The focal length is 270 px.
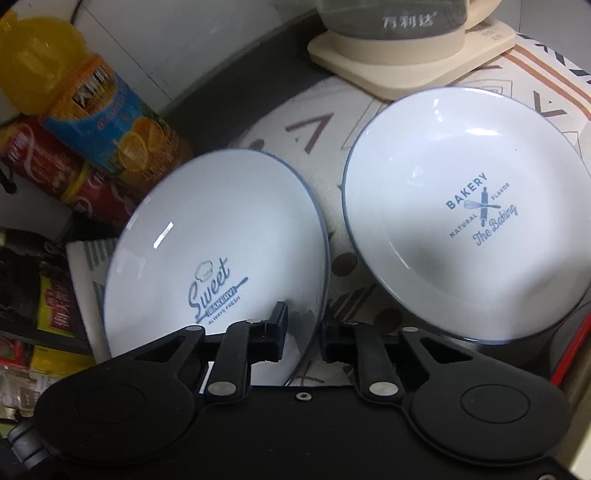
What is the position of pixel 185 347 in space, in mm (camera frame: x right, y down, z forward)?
(-37, 32, 75)

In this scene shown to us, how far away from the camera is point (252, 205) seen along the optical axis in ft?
0.657

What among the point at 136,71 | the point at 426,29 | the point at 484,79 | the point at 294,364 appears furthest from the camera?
the point at 136,71

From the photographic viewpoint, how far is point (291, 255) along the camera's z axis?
0.181 meters

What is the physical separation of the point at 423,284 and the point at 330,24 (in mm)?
241

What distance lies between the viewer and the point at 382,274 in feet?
0.455

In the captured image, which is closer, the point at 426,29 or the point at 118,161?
the point at 426,29

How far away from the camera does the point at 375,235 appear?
155 mm

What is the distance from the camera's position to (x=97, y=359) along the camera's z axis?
0.169 m

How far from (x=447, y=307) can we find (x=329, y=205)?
108 mm

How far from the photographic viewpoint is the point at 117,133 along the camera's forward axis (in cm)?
18.5

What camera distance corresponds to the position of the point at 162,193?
21.9cm

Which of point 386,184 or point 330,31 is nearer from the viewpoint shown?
point 386,184

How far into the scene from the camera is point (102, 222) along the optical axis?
0.827 feet

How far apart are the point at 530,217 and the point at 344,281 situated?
0.141 meters

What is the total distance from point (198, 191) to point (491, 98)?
0.247 meters

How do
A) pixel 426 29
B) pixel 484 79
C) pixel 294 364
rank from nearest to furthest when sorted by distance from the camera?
pixel 294 364 → pixel 426 29 → pixel 484 79

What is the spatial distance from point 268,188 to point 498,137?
177mm

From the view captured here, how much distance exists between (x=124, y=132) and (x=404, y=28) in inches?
9.88

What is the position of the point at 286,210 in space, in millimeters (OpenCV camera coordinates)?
(-11, -22, 181)

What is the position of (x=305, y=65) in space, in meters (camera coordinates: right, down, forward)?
(0.002, -0.203, 0.268)

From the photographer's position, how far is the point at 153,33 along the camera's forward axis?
0.198 metres
